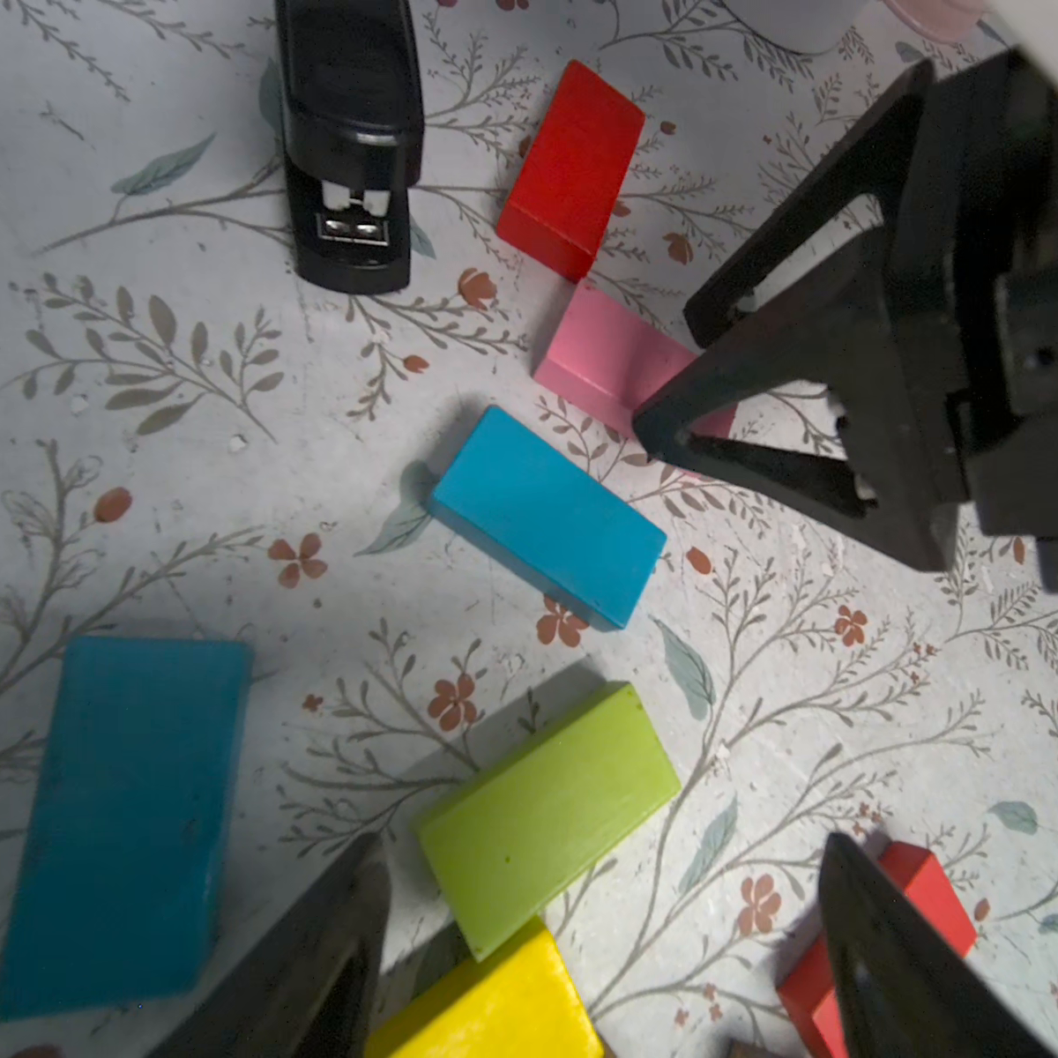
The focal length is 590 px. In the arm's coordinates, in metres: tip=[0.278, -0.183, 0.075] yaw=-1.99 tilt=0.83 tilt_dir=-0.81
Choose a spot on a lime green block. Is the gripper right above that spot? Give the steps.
Lime green block: pixel (549, 807)
Where the gripper would land: (521, 817)
Error right in the image ≈ 0.007 m
Error up in the image ≈ 0.002 m
Image right, in the arm's axes = (cos(yaw), sin(yaw)) = (cos(-1.99), sin(-1.99)) = (-0.407, -0.913)
Image up, in the arm's axes = (-sin(yaw), cos(yaw)) = (0.913, -0.407)
Move = error right × image right + error up × image up = 0.007 × (-0.407, -0.913) + 0.002 × (0.913, -0.407) = (-0.001, -0.007) m
New position = tip + move = (0.278, -0.183) + (-0.001, -0.007) = (0.277, -0.190) m
Distance to move = √((-0.001)² + (-0.007)²) = 0.007 m
Lined up (within 0.02 m)? 0.007 < 0.02, so yes
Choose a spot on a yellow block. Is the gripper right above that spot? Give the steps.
Yellow block: pixel (488, 1004)
Where the gripper would land: (521, 817)
Error right in the image ≈ -0.006 m
Error up in the image ≈ -0.034 m
Image right, in the arm's axes = (cos(yaw), sin(yaw)) = (cos(-1.99), sin(-1.99)) = (-0.407, -0.913)
Image up, in the arm's axes = (-sin(yaw), cos(yaw)) = (0.913, -0.407)
Move = error right × image right + error up × image up = -0.006 × (-0.407, -0.913) + (-0.034) × (0.913, -0.407) = (-0.029, 0.019) m
New position = tip + move = (0.278, -0.183) + (-0.029, 0.019) = (0.249, -0.164) m
Distance to move = √((-0.029)² + 0.019²) = 0.035 m
Lined up (within 0.02 m)? 0.035 ≥ 0.02, so no
